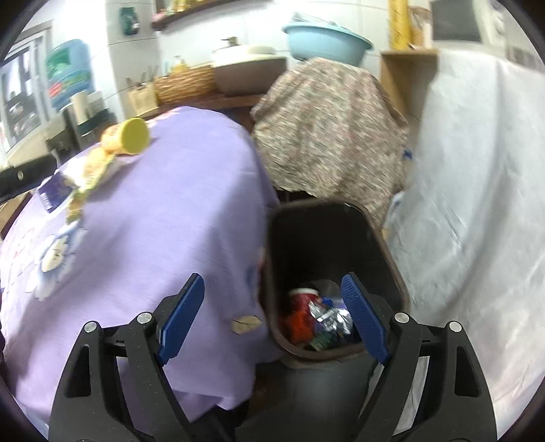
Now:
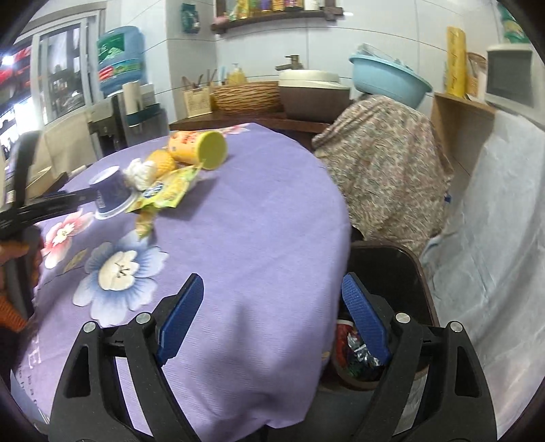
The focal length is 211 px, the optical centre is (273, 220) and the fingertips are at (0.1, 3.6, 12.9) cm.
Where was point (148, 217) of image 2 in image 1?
[79, 205]
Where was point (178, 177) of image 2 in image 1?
[103, 165]
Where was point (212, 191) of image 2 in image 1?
[132, 172]
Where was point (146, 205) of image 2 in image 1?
[76, 194]
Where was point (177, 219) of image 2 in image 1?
[101, 201]
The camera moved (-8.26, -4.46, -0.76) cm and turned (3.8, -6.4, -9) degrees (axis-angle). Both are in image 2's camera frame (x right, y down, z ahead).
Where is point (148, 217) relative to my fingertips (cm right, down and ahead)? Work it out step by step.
Same point in image 1: (79, 205)
Lens distortion: too large to triangulate
Depth by eye ~ 23.9 cm
Right of the camera ~ -16.3 cm
Down from the camera ~ -0.4 cm
From the fingertips = (right, down, depth) - fingertips = (-16.3, -0.4, 23.9) - (0.1, 3.6, 12.9) = (-16.4, -4.0, 11.0) cm
Between the fingers? no
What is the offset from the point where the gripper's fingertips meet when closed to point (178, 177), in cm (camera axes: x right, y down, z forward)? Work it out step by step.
Same point in image 1: (103, 165)
Lens distortion: too large to triangulate
Depth by eye ~ 27.2 cm
Right of the camera ~ -13.4 cm
Down from the camera ~ -6.0 cm
From the fingertips = (right, down, depth) - fingertips = (-13.4, -6.0, 27.2) - (0.1, 3.6, 12.9) = (-13.5, -9.6, 14.3) cm
Between the fingers? no
